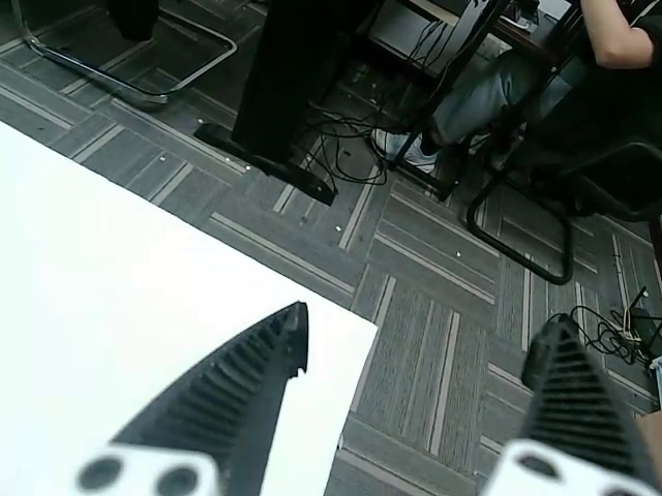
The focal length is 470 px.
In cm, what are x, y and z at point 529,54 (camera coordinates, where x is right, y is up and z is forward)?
(49.3, 50.9, 122.5)

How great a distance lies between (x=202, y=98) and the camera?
4.949 ft

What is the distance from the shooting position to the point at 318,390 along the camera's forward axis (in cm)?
38.8

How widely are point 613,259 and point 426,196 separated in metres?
0.84

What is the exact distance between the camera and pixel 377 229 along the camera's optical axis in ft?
4.80

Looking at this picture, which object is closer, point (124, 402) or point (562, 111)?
point (124, 402)

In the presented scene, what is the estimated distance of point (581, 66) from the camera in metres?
1.22

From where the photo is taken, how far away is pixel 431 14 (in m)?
0.96

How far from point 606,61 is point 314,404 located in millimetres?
1067

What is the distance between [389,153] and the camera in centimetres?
164.6

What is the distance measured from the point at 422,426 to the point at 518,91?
0.96m

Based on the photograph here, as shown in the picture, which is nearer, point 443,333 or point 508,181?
point 443,333

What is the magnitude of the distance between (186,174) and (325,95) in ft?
2.22

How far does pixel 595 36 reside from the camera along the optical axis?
1043mm

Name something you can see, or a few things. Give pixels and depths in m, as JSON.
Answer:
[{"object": "floor", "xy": [433, 269], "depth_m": 1.454}]

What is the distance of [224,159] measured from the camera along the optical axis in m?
1.40

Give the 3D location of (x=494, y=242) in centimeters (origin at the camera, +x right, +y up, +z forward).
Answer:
(53.3, 2.1, 161.1)

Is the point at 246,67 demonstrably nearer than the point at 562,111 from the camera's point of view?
No
